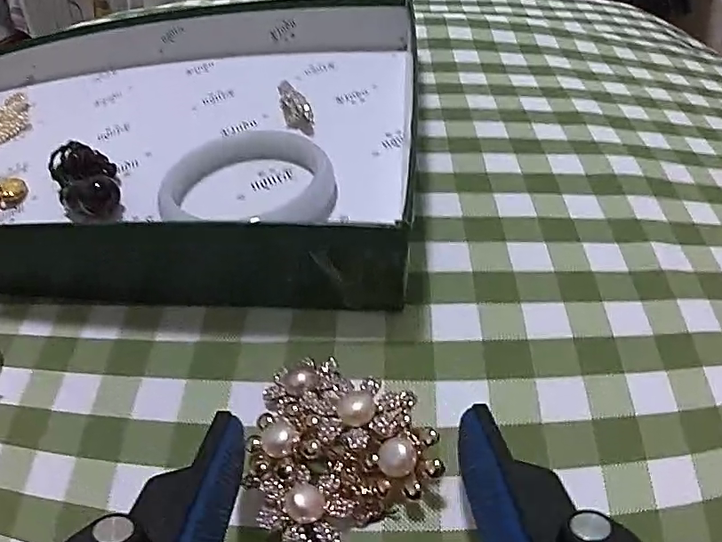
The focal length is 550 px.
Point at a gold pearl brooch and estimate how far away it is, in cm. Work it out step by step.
Position in the image: (343, 458)
Edge pixels: (262, 498), (414, 394)
Size in pixels = sqrt((414 - 262)**2 + (498 - 394)**2) = 184 px
True size ~ 4.5 cm
Distance = focal length * true size / size in pixels = 550 * 4.5 / 184 = 13.5 cm
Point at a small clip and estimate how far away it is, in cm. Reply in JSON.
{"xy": [296, 104], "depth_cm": 24.8}
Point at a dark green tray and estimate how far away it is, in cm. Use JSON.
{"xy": [99, 267], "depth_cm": 16.4}
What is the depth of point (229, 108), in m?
0.265
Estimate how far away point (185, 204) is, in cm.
21.0
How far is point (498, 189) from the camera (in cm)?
20.9
